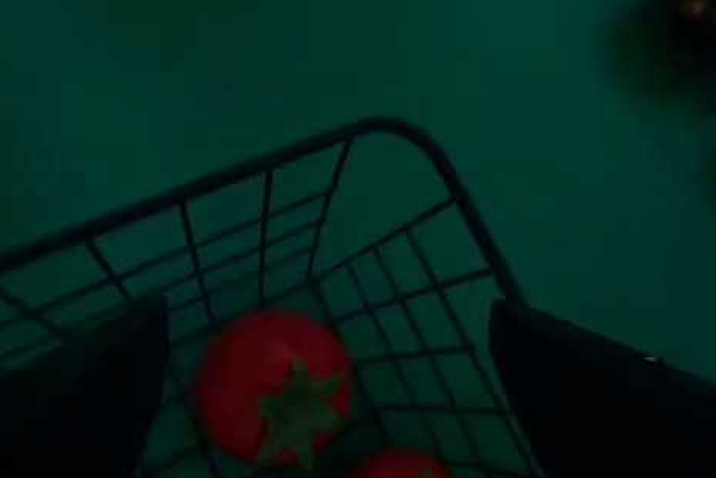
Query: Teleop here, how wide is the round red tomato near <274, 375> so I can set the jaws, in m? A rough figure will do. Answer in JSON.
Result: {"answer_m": 0.06}
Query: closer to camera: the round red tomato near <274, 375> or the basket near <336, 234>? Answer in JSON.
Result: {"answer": "round red tomato"}
